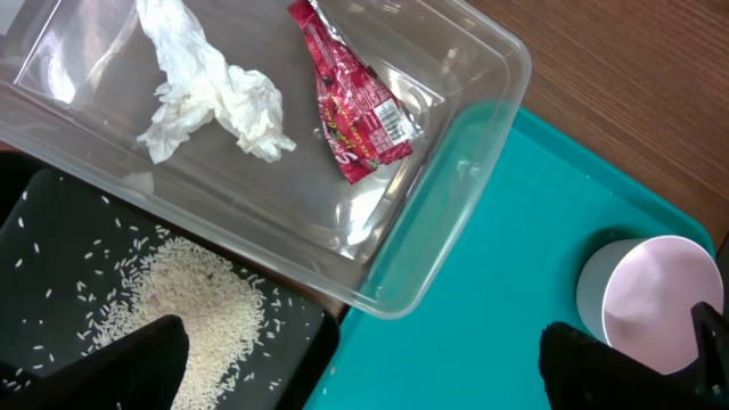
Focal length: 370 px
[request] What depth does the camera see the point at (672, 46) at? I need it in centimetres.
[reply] 35.5
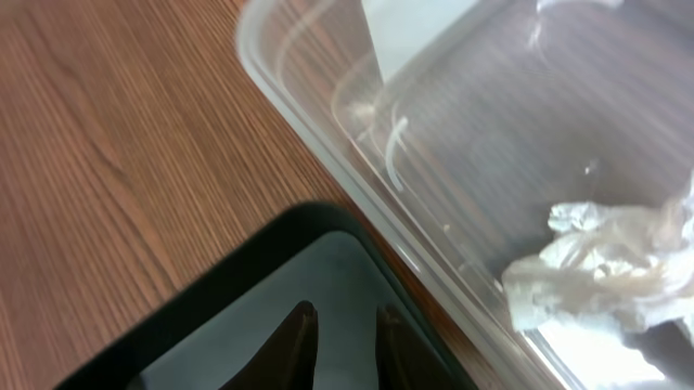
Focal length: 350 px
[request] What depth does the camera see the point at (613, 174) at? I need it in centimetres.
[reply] 16.6
